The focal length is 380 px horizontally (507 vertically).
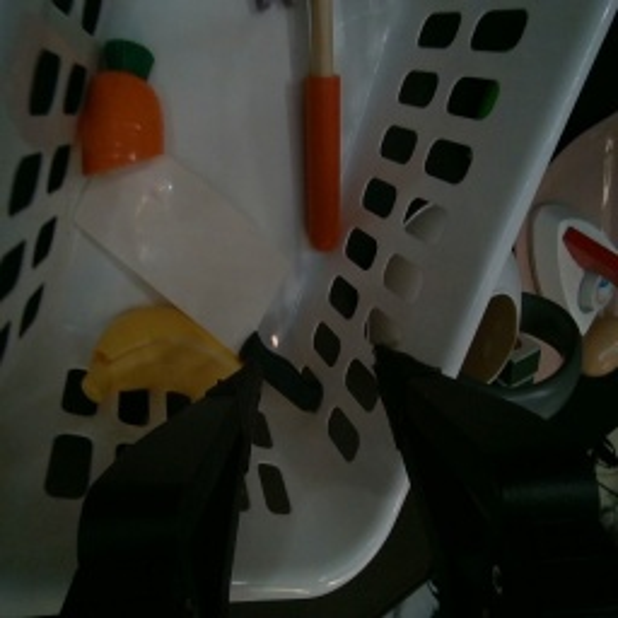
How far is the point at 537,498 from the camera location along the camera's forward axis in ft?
0.232

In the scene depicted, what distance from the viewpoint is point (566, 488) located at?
0.233ft

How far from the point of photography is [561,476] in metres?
0.071

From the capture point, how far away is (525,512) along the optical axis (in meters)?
0.071

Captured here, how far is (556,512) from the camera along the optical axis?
7.1 centimetres

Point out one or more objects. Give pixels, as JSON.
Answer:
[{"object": "white basket", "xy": [459, 170]}]

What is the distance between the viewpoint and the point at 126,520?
69mm

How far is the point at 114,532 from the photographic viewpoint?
0.069 m
